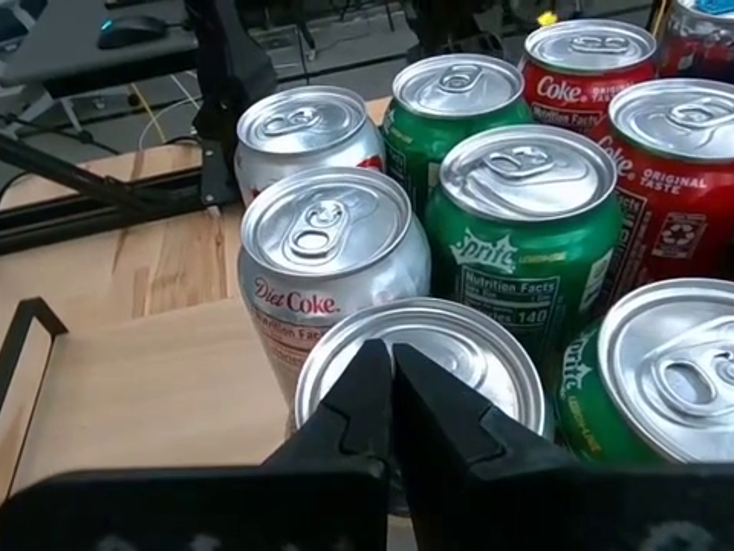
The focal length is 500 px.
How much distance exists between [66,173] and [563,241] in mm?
580

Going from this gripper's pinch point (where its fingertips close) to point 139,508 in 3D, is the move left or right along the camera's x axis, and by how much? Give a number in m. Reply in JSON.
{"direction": "left", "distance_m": 0.024}

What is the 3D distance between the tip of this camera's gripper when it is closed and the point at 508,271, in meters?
0.059

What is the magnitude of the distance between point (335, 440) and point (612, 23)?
0.247 meters

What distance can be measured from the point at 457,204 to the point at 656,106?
0.090m

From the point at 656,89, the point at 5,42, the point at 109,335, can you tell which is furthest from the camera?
the point at 5,42

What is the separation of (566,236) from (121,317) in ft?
1.558

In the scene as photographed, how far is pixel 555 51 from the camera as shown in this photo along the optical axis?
0.220 m

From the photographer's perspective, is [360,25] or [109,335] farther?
[360,25]

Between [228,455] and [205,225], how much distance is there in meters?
0.411

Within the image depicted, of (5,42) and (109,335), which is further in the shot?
(5,42)

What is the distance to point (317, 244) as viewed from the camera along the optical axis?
15.1 cm

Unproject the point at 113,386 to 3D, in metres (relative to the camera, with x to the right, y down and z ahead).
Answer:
(-0.139, 0.061, 0.267)

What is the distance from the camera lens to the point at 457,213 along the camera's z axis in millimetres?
156

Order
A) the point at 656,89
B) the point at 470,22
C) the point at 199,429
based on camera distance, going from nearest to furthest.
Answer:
the point at 656,89 < the point at 199,429 < the point at 470,22

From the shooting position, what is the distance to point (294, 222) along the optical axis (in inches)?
6.26

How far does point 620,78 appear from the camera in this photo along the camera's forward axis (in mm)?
204

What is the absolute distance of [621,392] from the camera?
106 millimetres

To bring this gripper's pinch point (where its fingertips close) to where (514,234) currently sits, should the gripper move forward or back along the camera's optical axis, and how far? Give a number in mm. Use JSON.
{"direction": "forward", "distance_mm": 39}

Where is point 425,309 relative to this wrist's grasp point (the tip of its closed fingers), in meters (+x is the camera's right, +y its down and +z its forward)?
(0.007, -0.010, 0.016)

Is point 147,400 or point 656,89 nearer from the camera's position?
point 656,89

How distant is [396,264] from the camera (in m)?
0.145

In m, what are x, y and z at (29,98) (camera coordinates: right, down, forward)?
(-1.879, -0.983, 2.682)

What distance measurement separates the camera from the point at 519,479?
1.82 inches

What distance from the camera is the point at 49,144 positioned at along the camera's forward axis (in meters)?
2.460

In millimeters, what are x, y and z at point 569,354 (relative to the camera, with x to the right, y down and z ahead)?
(50, 20, 125)

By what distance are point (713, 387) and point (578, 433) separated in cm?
2.9
